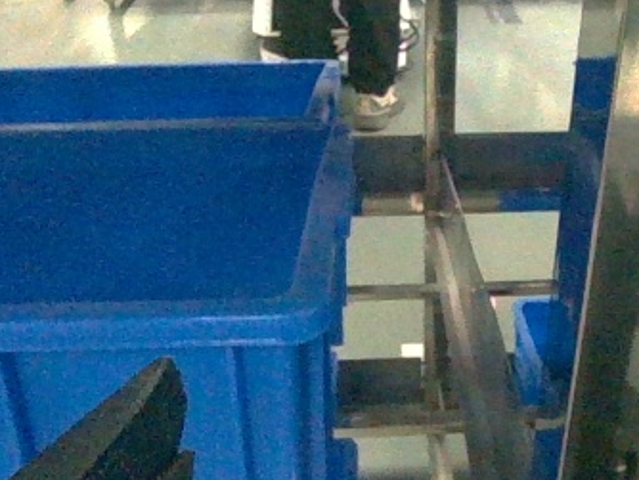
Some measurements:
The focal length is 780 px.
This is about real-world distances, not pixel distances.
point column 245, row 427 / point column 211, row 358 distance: 4.1 centimeters
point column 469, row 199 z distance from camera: 100.0 centimeters
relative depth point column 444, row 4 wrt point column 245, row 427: 57.2 centimeters
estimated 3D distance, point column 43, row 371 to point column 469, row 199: 72.6 centimeters
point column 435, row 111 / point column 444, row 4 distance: 13.7 centimeters
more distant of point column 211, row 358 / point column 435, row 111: point column 435, row 111
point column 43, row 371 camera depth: 35.5 centimeters
